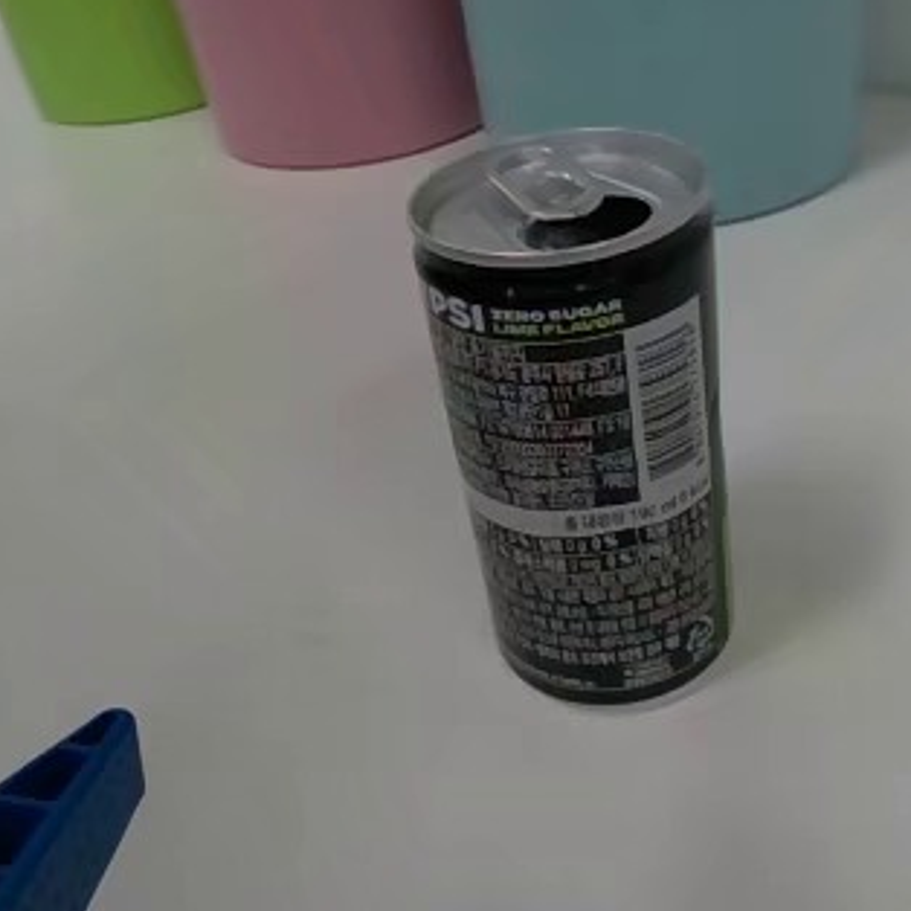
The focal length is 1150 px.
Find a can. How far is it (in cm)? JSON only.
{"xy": [570, 320], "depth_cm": 18.2}
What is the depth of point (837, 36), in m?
0.394
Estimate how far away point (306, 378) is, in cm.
35.5
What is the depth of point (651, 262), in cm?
18.1
